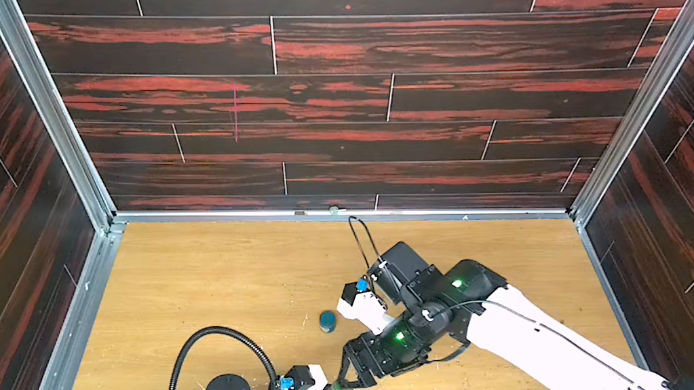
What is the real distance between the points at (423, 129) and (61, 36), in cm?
71.6
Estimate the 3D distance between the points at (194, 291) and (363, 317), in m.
0.512
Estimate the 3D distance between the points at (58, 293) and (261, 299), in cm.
43.3
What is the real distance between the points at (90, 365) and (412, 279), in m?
0.702
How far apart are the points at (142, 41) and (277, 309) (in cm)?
57.2
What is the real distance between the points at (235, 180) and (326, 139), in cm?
24.5
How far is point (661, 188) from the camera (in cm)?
97.1
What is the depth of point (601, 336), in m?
1.027
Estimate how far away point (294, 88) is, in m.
0.975
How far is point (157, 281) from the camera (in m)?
1.113
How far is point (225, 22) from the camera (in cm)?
87.7
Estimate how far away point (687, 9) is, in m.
0.863
